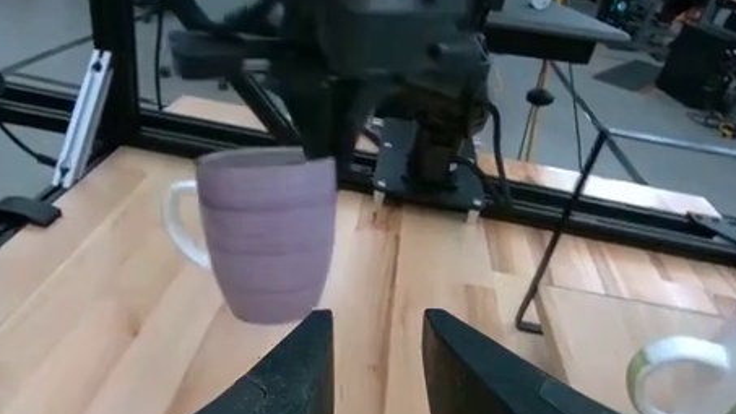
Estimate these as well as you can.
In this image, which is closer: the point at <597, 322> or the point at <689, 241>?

point at <597, 322>

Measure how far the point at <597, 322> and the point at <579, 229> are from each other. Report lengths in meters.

0.221

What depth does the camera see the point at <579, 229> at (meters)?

0.610

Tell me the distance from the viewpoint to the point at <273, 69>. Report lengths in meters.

0.297

